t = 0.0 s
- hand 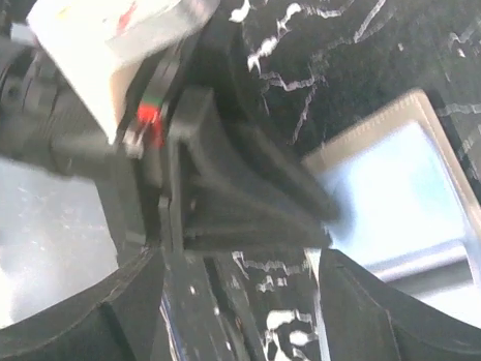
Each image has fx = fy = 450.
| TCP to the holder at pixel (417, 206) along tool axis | 2.2 inches |
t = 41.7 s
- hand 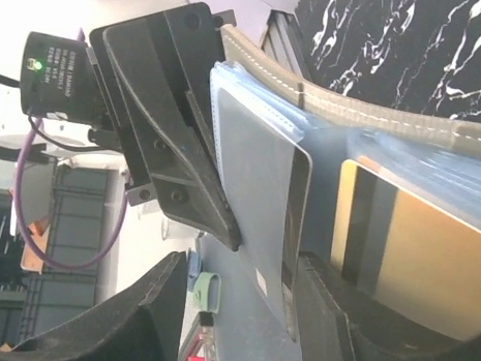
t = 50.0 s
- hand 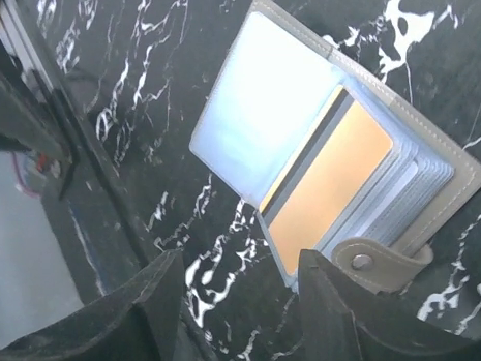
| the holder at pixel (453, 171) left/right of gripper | right |
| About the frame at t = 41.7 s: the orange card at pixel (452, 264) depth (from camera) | 4.0 inches |
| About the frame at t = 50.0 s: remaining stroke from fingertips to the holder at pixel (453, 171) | 1.9 inches |
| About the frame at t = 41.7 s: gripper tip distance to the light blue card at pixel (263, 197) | 0.9 inches |
